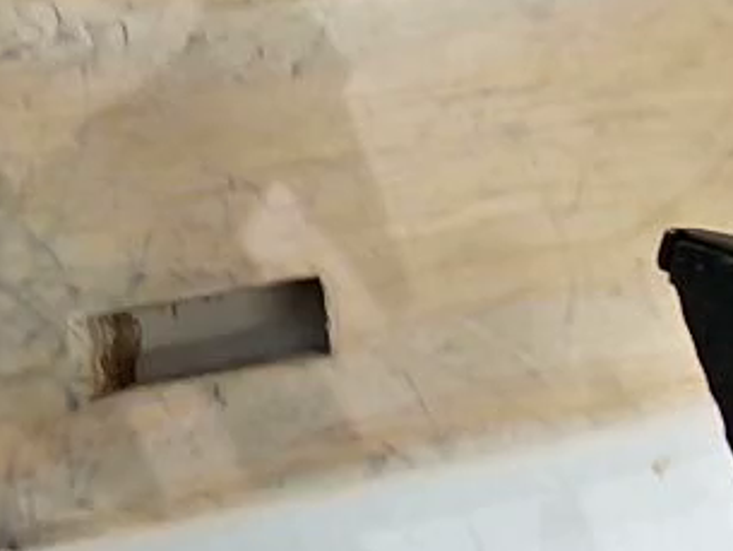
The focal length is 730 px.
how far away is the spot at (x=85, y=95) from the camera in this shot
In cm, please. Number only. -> 12.4
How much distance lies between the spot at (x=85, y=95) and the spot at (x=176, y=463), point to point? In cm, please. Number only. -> 6.5
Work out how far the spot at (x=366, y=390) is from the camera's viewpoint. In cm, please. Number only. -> 11.7
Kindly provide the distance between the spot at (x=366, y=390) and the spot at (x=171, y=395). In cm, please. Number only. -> 3.0
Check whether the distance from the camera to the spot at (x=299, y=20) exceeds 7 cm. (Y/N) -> Y
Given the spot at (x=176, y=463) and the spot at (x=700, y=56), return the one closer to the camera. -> spot at (x=176, y=463)
